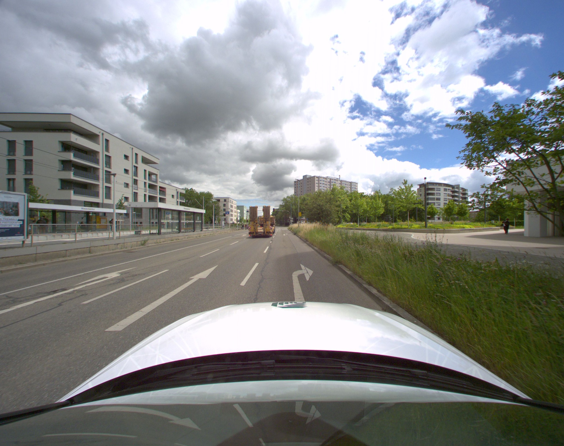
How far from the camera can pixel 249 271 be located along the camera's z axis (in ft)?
22.2

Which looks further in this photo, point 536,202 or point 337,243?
point 337,243

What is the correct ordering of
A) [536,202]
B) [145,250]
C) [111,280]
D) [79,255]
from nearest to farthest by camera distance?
[536,202], [111,280], [79,255], [145,250]

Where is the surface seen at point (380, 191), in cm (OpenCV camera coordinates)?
(2855, -905, 6356)

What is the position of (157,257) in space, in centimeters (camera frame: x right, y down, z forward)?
(-636, 174, 1043)

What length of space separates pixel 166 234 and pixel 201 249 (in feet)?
24.1

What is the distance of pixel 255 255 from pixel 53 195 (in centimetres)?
4076

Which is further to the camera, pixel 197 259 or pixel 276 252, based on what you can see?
pixel 276 252

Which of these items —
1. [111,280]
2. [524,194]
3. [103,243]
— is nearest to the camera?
[524,194]

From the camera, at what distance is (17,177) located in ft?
105

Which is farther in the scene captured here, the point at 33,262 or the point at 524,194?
the point at 33,262

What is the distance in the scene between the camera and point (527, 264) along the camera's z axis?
13.2 ft

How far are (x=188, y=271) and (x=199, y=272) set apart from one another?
0.54 metres

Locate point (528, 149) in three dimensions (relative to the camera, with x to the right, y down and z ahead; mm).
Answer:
(3605, -1068, 3141)

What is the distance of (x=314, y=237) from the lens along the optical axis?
13025mm

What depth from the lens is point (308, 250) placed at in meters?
11.8

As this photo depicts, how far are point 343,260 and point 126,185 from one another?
52.4 meters

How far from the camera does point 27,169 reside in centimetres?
3233

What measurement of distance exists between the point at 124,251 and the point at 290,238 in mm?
13925

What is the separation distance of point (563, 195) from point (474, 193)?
1413 millimetres

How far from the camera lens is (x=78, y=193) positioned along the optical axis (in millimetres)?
33662

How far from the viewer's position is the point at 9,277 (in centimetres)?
670

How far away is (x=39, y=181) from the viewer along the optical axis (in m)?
32.1
